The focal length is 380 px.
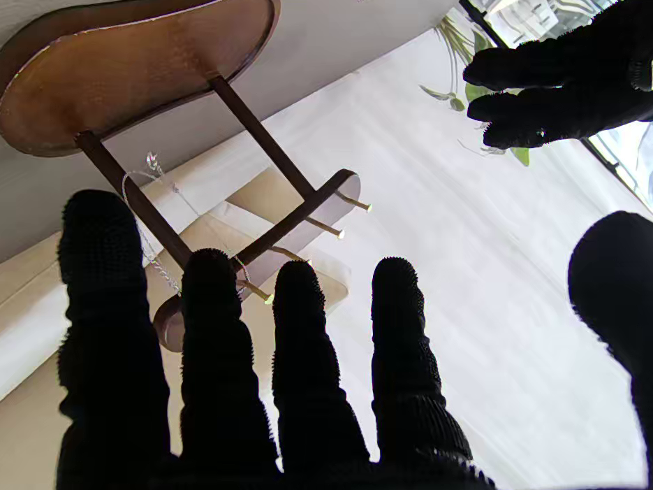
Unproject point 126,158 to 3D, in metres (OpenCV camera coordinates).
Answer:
(-0.205, -0.089, 0.373)

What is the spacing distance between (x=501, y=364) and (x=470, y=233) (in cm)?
23.0

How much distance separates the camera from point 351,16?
19.93 inches

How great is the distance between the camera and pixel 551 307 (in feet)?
2.451

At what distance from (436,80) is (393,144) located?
0.260 m

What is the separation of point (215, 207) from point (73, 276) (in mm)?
432

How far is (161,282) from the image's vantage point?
47.8cm

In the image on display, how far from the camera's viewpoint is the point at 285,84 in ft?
1.802

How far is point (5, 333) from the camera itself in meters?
0.363

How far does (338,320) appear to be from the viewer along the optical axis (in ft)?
1.779

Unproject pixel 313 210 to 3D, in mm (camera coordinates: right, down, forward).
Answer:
(-13, -32, 354)

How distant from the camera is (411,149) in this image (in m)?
0.748

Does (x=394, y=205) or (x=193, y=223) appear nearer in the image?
(x=193, y=223)

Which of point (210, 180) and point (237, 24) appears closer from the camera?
point (237, 24)

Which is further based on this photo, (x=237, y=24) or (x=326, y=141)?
(x=326, y=141)

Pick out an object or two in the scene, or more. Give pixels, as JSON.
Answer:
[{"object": "necklace", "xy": [158, 265]}]

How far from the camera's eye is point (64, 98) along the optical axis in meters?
0.229

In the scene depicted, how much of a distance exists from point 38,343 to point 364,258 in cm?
43.6
